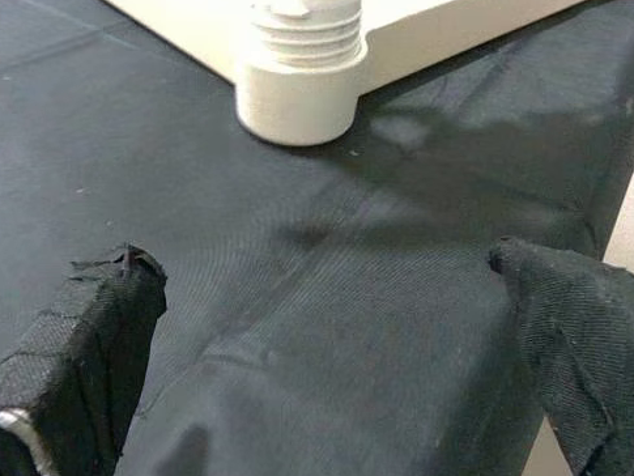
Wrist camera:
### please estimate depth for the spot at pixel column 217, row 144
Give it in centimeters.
about 22 cm

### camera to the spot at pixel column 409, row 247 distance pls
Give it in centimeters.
about 18 cm

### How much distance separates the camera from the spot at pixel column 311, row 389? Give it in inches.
about 6 in

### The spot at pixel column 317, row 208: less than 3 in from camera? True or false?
false

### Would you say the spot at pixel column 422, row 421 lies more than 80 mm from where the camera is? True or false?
true

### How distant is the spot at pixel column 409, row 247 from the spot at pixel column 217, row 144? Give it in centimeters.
about 9 cm

